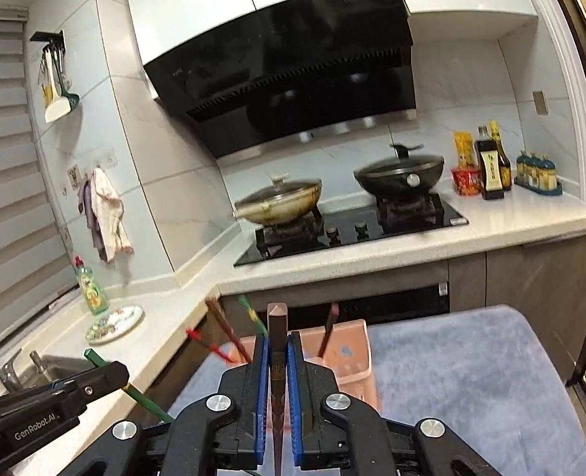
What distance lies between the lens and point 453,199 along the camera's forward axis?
1053 mm

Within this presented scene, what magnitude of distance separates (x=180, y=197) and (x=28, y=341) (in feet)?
2.501

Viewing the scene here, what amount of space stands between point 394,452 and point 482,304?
89.0 centimetres

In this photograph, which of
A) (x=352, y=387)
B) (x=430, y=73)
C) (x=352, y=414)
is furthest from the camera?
(x=430, y=73)

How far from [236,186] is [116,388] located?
1.310 metres

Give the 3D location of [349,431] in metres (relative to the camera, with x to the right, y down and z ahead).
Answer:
(0.014, 0.046, 0.062)

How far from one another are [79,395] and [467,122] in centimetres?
145.0

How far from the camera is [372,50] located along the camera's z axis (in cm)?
82.0

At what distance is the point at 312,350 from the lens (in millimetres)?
396

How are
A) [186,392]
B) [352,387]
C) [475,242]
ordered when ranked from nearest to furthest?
[352,387] < [186,392] < [475,242]

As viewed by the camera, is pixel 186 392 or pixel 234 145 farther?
pixel 234 145

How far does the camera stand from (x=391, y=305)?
82.0 centimetres

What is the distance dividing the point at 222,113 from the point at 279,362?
118.6cm

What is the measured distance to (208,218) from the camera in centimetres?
120.8

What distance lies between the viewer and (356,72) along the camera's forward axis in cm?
98.6

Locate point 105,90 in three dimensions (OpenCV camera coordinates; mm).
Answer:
(-590, -497, 760)

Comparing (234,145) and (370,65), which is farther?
(234,145)

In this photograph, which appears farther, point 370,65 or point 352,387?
point 370,65

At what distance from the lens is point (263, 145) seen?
1.249m

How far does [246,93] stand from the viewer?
1.026 m

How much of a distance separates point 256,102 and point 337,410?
1.185m

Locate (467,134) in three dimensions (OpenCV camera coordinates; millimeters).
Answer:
(735, -452, 1083)

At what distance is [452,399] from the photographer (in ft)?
1.139
